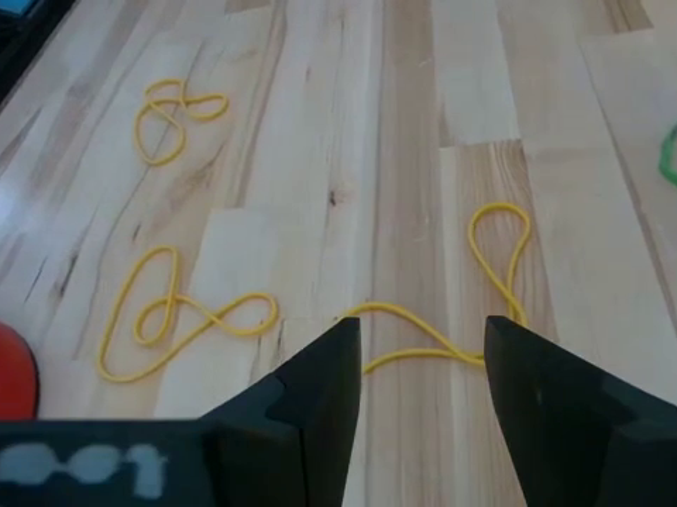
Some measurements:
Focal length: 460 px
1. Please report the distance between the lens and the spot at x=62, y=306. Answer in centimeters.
26.0cm
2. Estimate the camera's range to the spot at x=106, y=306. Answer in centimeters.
25.1cm
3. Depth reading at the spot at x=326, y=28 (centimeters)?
34.5cm
